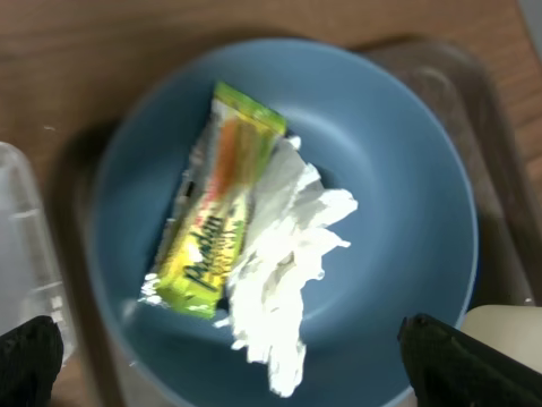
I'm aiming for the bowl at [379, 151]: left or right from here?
For the bowl at [379, 151], it's right.

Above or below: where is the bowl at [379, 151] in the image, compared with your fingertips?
The bowl at [379, 151] appears above the fingertips in the image.

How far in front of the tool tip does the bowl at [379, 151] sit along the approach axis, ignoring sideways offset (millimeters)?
The bowl at [379, 151]: 145 millimeters.

